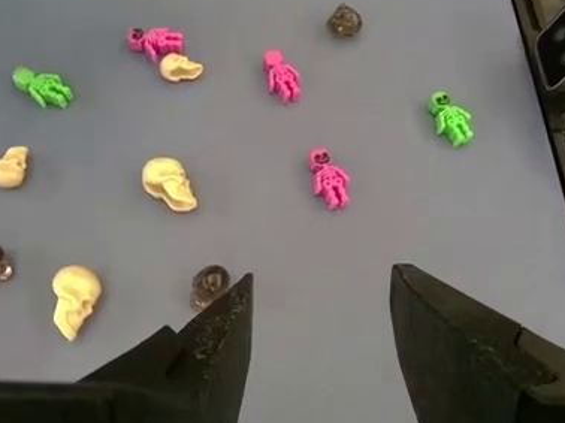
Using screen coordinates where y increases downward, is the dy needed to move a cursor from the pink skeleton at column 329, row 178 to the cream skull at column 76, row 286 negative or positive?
Positive.
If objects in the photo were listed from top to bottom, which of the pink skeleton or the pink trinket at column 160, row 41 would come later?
The pink skeleton.
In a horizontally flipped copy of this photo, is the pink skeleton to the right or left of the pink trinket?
Left.
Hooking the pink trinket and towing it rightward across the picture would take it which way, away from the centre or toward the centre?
Toward the centre.
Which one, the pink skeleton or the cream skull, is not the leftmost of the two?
The pink skeleton.
